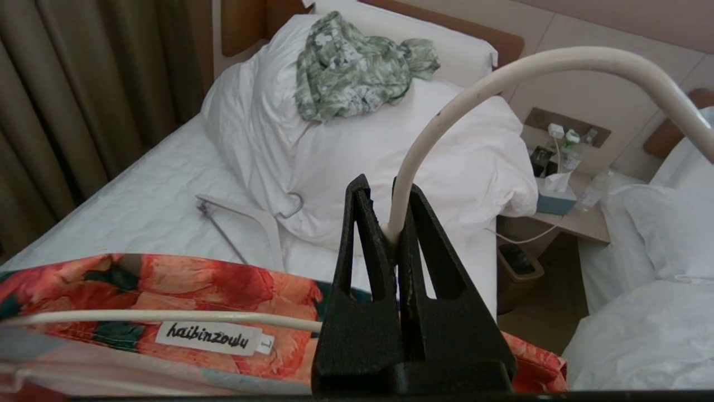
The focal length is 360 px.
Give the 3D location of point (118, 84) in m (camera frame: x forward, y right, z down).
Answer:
(1.595, -1.079, -0.525)

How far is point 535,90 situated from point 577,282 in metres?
0.943

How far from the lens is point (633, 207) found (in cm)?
134.6

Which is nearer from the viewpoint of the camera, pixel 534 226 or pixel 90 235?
pixel 90 235

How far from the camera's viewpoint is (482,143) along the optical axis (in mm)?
1084

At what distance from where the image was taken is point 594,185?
1520 millimetres

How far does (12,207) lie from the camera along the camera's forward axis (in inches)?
50.12

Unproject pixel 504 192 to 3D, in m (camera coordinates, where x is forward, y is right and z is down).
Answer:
(1.084, 0.438, -0.028)

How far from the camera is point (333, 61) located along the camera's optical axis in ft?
3.180

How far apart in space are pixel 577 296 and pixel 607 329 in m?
0.730

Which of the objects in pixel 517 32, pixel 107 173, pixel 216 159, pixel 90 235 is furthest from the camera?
pixel 107 173

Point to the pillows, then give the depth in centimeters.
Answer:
[357,162], 95.5 centimeters

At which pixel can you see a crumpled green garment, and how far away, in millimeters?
(351, 67), 967 millimeters

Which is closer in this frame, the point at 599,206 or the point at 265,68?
the point at 265,68

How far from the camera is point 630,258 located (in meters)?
1.284

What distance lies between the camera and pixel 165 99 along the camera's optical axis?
183.2 centimetres

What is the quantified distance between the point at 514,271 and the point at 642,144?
0.790 m

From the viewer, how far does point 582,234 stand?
4.661 ft

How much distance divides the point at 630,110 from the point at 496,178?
89.2 cm

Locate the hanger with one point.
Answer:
(557, 61)
